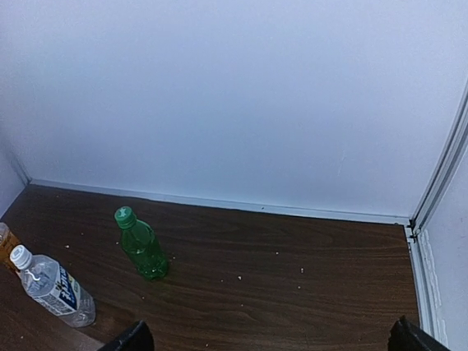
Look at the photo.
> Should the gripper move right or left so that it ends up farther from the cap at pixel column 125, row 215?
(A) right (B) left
A
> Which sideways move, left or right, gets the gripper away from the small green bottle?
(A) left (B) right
B
